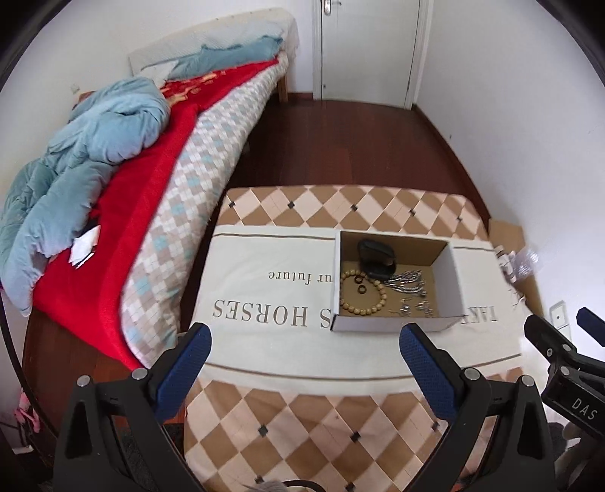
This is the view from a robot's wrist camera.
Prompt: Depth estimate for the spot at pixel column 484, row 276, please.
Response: Depth: 0.349 m.

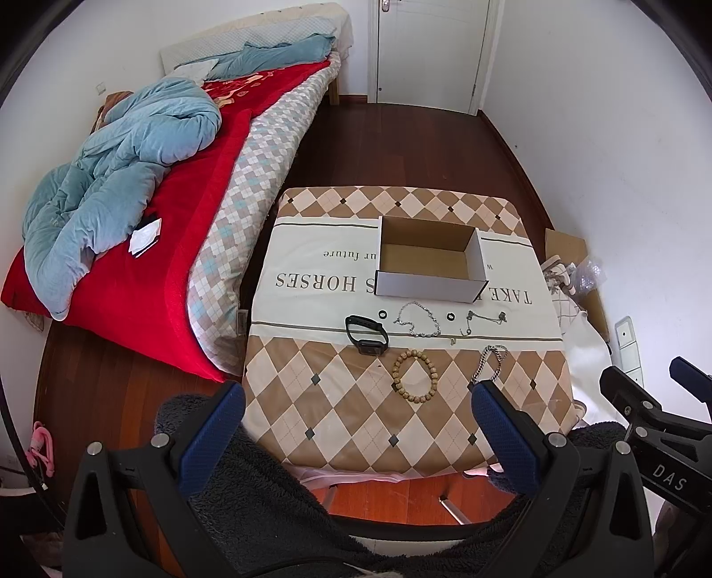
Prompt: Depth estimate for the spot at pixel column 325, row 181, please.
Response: Depth: 1.304 m.

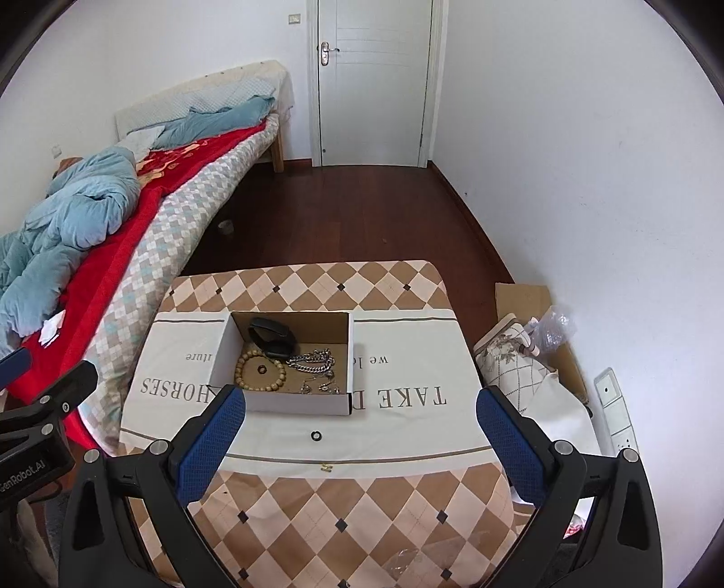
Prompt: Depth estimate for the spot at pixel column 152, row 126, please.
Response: Depth: 1.407 m.

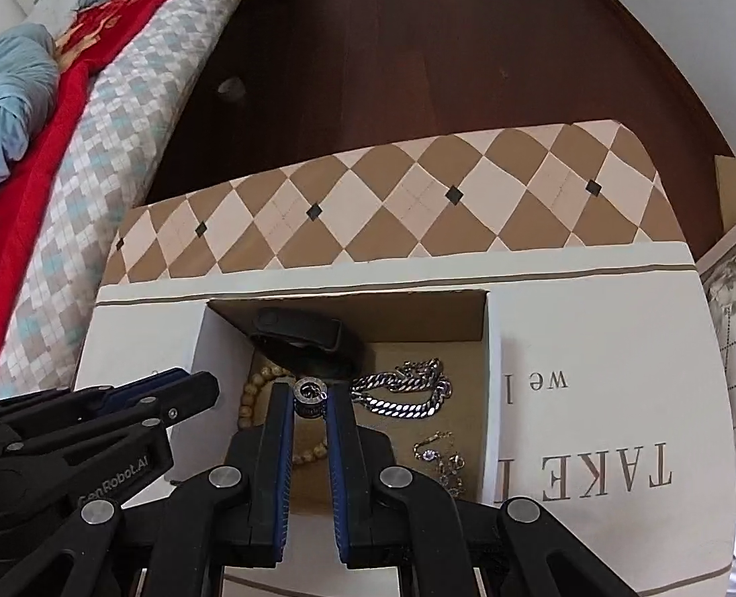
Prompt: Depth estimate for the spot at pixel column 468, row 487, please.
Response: Depth: 0.235 m.

